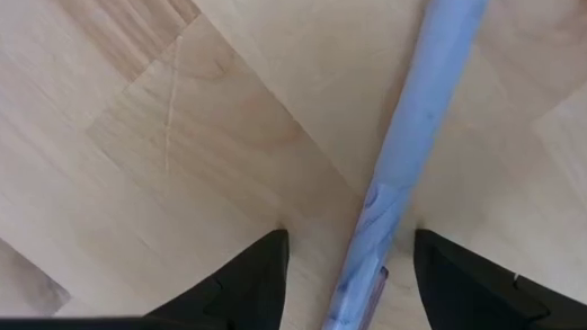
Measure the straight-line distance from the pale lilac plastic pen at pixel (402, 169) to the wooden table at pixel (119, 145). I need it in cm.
About 7.8 centimetres.
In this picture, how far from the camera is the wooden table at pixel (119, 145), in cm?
About 10.5 centimetres.
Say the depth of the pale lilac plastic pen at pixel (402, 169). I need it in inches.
About 3.6 inches.
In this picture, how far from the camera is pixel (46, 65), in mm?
About 100 millimetres.
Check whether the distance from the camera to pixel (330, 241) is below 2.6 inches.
Nope.
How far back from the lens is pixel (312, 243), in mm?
About 108 millimetres.
